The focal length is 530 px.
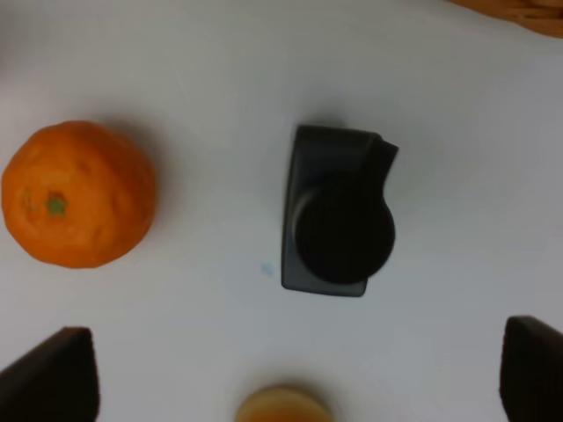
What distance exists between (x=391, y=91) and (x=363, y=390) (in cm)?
18.1

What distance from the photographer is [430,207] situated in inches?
12.37

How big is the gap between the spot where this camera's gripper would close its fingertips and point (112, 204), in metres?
0.16

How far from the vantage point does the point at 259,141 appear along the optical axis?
303 mm

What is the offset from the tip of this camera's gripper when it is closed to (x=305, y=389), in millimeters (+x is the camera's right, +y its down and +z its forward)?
(11, 76, 207)

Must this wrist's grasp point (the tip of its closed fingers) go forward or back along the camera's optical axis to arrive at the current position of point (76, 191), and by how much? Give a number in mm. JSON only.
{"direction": "forward", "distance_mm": 131}

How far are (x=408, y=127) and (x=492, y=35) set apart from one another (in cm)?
6.8

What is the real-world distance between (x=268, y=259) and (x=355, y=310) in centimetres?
6.2

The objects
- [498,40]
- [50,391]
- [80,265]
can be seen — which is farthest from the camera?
[498,40]

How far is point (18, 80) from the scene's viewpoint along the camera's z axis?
0.959ft

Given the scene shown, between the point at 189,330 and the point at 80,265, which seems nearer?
the point at 80,265

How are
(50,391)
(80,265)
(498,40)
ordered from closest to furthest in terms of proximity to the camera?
(50,391), (80,265), (498,40)

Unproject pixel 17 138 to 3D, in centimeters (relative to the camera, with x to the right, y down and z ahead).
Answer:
(-14.5, -4.2, 29.7)

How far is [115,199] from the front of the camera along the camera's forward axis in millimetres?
254

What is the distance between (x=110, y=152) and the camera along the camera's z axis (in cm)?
25.8

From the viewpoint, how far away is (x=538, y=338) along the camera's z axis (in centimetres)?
10.3

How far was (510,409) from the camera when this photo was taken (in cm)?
11.6

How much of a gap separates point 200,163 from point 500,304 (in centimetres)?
20.0

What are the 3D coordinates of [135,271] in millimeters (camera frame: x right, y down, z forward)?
(-84, 33, 311)

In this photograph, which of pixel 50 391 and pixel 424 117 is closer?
pixel 50 391

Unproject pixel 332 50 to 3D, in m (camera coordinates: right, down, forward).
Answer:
(0.030, -0.092, 0.299)

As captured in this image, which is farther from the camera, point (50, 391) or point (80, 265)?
point (80, 265)

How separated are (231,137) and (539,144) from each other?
0.589 feet

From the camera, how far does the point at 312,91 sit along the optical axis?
30.1 cm

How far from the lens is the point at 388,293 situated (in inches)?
12.60

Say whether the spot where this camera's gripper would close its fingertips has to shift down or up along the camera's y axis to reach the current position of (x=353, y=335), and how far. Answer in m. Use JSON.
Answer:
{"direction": "down", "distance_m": 0.043}

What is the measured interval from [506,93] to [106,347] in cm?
27.6
